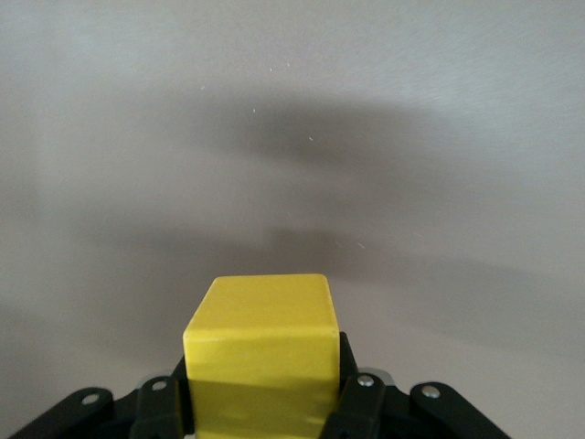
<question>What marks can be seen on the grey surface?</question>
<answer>It has a few tiny pale specks scattered across it, along with soft, blurry shadows.</answer>
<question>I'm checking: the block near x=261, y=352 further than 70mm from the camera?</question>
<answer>yes</answer>
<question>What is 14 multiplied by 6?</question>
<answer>14 multiplied by 6 is 84.</answer>
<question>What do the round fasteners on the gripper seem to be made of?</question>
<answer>Shiny metal</answer>
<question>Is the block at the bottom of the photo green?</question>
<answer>No, it's yellow.</answer>
